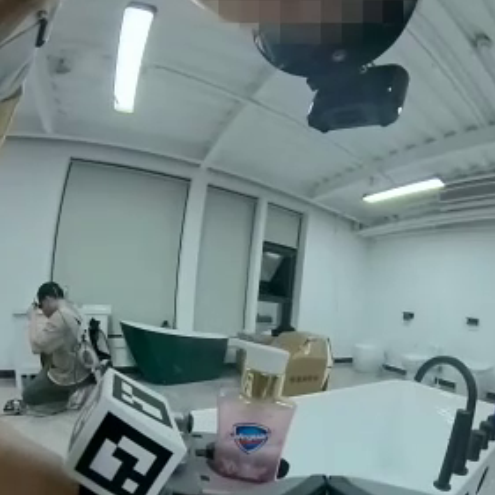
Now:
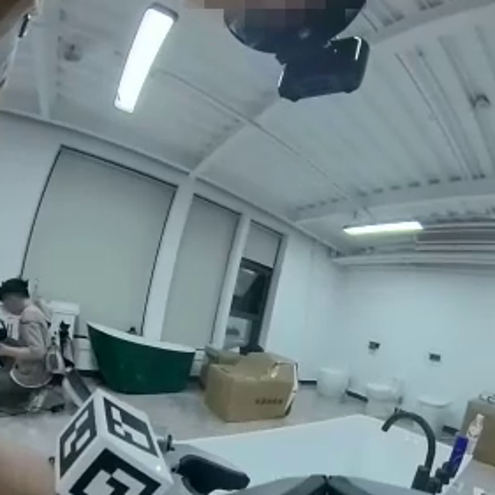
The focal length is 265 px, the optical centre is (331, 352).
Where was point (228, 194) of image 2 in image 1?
[241, 180]
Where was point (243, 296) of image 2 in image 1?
[271, 281]
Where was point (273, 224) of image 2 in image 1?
[291, 204]
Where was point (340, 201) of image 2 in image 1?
[356, 169]
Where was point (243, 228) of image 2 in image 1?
[262, 211]
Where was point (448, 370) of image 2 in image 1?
[487, 334]
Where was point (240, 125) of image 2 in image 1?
[241, 107]
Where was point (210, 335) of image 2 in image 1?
[242, 321]
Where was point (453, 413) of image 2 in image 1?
out of view
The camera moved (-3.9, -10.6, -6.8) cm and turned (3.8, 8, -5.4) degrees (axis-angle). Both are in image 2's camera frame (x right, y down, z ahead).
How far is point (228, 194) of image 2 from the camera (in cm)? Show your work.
Same point in image 1: (241, 180)
Lens distortion: too large to triangulate
Depth ≈ 330.2 cm
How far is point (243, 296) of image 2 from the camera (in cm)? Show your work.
Same point in image 1: (271, 281)
Lens distortion: small
With the camera's turn undone = (271, 281) rotated by (-3.8, -8, 5.4) degrees = (238, 290)
Shift in y = 290 - 296 = -6 px, too small to triangulate
Depth ≈ 405.4 cm
